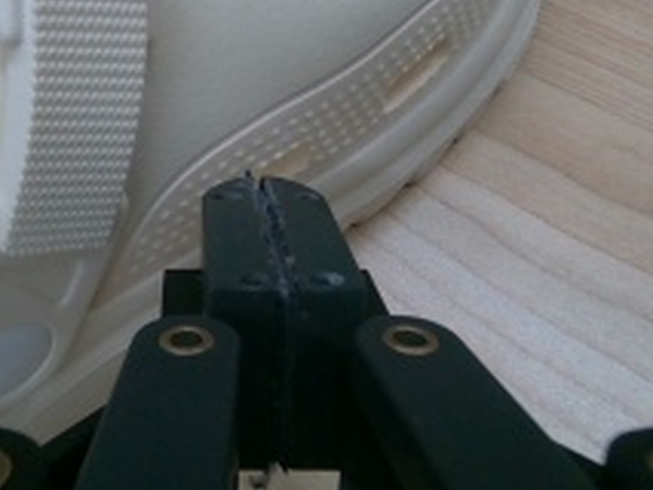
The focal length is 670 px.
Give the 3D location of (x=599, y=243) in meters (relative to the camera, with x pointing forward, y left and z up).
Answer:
(0.152, -0.056, 0.001)

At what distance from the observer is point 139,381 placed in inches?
2.54

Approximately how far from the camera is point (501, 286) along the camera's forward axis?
0.15 meters

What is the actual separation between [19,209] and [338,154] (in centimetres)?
5.9

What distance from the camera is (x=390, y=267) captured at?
0.500 ft

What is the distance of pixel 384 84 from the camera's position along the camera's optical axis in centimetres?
12.7

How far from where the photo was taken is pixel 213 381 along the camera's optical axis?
0.07m

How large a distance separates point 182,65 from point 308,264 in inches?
1.62

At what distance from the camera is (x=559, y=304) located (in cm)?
14.8

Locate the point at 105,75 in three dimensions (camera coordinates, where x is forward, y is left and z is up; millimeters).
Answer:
(82, 29, 22)

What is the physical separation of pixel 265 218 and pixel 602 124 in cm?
10.0

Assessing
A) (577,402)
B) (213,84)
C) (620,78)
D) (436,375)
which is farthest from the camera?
(620,78)

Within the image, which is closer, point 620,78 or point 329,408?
point 329,408

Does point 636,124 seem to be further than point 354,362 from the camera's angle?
Yes

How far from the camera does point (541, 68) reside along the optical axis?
16.6 cm

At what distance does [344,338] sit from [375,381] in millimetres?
10

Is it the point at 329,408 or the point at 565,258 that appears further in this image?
the point at 565,258

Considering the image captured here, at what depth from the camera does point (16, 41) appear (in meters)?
0.07

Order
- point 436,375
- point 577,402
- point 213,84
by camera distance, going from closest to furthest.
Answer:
1. point 436,375
2. point 213,84
3. point 577,402

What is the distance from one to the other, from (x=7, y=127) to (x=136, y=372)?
3.4 centimetres

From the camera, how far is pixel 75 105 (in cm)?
8.1

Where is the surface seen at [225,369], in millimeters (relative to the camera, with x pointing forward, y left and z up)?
(67, 10, -12)

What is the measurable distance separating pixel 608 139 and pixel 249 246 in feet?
0.35
